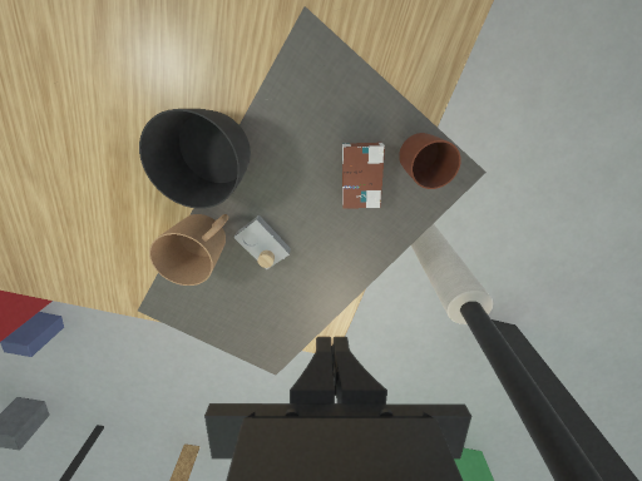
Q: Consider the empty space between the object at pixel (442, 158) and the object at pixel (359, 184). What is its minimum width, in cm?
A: 3
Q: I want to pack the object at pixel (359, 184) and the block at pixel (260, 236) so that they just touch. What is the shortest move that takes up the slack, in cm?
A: 13
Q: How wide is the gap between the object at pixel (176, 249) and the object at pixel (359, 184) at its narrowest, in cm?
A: 19
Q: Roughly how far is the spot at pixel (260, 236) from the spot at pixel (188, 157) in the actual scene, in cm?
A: 17
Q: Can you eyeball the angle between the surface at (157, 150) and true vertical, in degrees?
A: 4
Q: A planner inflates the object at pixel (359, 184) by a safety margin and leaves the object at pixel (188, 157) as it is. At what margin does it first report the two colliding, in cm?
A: 14
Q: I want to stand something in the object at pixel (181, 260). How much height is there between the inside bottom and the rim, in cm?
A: 8
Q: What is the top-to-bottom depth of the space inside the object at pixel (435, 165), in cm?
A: 8
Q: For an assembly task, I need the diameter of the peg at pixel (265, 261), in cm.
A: 3
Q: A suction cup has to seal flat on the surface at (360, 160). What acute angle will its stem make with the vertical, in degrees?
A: 0
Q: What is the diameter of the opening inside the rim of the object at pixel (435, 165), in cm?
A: 6
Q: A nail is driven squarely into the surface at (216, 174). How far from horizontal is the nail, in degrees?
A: 89
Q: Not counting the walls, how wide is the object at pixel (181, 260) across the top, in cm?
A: 9
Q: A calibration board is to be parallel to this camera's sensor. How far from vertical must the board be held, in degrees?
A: 61
